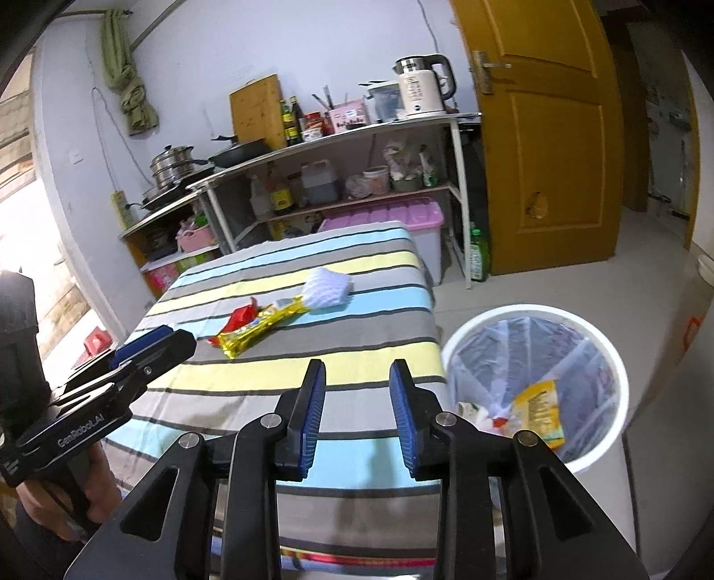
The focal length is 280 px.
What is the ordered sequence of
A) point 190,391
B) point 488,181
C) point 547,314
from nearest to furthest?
point 190,391 < point 547,314 < point 488,181

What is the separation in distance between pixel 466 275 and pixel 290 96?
4.042 ft

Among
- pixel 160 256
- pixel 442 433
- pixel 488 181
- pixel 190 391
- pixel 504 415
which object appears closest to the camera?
pixel 442 433

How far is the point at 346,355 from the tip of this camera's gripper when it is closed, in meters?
0.158

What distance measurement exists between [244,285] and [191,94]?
1545mm

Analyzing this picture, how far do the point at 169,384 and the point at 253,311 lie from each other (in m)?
0.167

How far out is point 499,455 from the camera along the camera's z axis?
6.2 cm

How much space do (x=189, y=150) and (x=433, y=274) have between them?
4.479ft

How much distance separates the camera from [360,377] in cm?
25.6

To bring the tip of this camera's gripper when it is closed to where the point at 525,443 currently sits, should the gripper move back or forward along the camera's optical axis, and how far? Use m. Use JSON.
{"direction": "back", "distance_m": 0.067}

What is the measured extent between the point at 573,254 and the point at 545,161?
1.631 ft

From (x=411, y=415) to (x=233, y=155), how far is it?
4.193ft

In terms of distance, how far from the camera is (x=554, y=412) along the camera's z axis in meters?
0.274

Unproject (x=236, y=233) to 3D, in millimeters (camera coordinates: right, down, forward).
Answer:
(-561, -316, 1188)

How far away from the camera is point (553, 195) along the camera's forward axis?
0.885m

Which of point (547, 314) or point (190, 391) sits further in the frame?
point (547, 314)

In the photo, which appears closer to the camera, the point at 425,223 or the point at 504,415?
the point at 504,415

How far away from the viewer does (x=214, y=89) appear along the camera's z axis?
1.060 m

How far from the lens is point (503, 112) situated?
0.731 m

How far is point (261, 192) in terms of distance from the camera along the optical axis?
1244mm

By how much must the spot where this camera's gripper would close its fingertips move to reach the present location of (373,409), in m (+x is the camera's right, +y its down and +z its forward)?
(0.015, 0.057, 0.093)

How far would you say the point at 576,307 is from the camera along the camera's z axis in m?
0.857

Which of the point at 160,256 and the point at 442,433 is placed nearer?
the point at 442,433

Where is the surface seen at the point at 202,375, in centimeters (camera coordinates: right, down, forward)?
(-19.7, 9.7, 30.6)

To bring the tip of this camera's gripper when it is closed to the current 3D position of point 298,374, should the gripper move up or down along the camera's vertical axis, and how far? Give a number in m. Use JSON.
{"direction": "down", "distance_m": 0.041}

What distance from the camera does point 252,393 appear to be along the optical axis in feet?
0.877

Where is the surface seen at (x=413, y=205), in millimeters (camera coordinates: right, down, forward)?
(263, -430, 1181)
